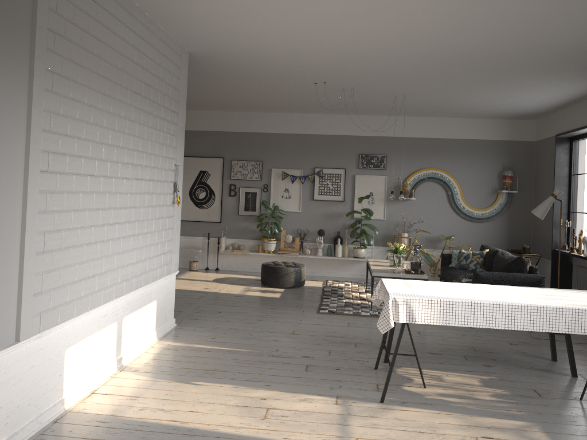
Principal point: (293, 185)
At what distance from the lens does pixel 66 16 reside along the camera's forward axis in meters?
3.15

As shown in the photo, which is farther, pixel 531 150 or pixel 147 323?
pixel 531 150

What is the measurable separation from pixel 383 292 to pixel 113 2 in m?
3.05

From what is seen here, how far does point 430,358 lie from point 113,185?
3.23 meters

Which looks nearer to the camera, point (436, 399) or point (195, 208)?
point (436, 399)

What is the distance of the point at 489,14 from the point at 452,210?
5.60 m

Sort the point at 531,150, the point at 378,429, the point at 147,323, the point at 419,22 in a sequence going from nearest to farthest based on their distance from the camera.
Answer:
the point at 378,429
the point at 419,22
the point at 147,323
the point at 531,150

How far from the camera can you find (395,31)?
4.59 metres

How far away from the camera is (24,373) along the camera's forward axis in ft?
9.60

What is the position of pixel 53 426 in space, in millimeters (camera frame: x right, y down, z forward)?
(-1471, 1480, 3111)

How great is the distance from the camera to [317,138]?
9.46 m

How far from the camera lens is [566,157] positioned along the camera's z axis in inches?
318

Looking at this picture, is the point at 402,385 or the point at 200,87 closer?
the point at 402,385

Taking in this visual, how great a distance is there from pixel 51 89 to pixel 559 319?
12.0 ft

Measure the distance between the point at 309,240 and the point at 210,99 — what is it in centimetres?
313

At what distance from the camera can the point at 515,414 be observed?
359 centimetres

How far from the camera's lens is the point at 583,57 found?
5.14 meters

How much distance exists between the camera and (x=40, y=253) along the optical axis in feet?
9.83

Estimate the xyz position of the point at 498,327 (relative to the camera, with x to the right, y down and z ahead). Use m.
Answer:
(1.44, 1.00, 3.57)

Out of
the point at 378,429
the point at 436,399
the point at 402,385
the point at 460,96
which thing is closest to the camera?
the point at 378,429

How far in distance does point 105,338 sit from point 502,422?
294 cm

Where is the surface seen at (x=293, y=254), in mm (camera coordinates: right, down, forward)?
(5, 1239, 9135)

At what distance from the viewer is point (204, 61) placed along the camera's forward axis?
5.93 metres
